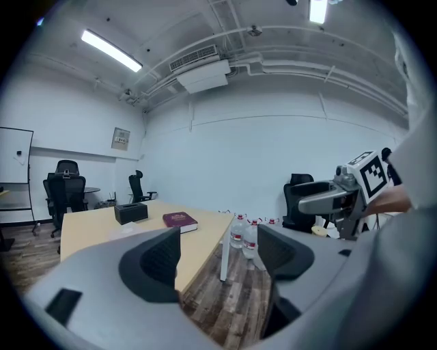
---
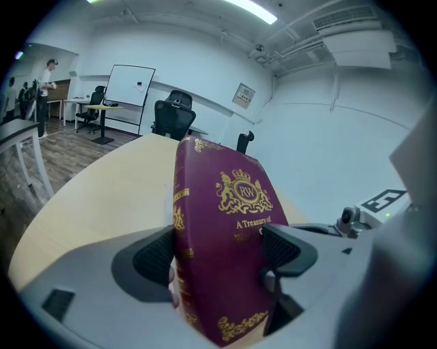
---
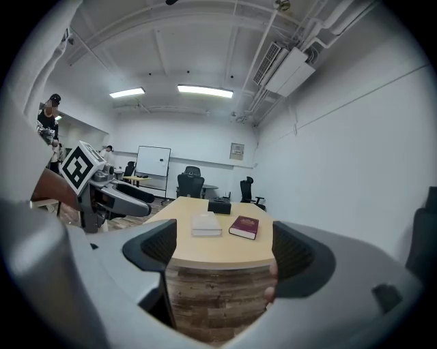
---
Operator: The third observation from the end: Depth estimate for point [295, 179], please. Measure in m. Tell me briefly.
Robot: Roughly 1.19 m from the viewpoint.
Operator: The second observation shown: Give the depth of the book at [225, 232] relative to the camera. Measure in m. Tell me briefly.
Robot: Estimated at 0.07 m.
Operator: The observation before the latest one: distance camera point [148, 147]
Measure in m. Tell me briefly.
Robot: Its depth is about 0.41 m.
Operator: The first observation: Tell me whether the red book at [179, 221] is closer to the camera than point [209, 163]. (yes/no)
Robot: Yes
